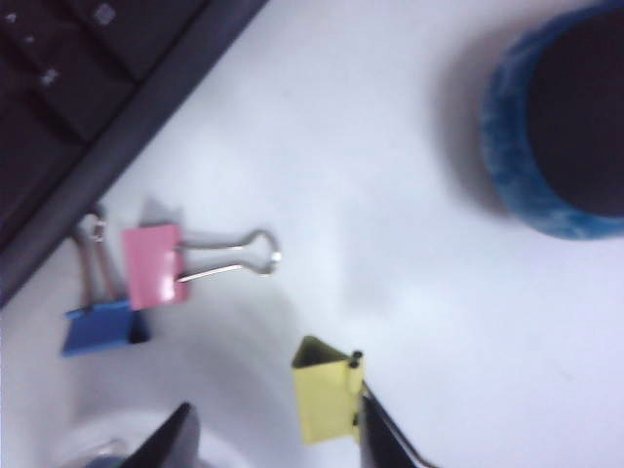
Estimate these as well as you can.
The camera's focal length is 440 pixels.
Input: Of the surface at [230, 159] and the surface at [542, 157], which is a longer way from the camera?
Output: the surface at [230, 159]
Input: Quick one: depth of the surface at [591, 359]?
Output: about 12.4 cm
Input: I want to know how far the surface at [591, 359] is from the surface at [3, 183].
Output: about 17.4 cm
